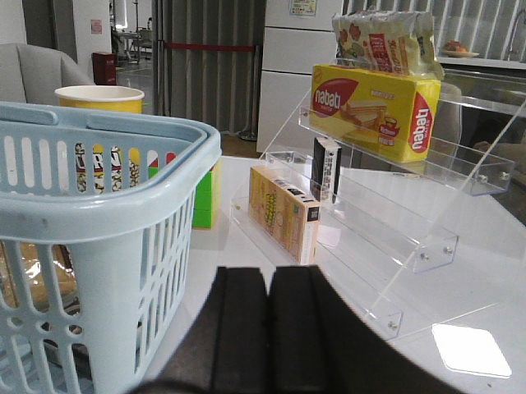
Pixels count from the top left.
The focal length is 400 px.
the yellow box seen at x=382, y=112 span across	9.1 cm
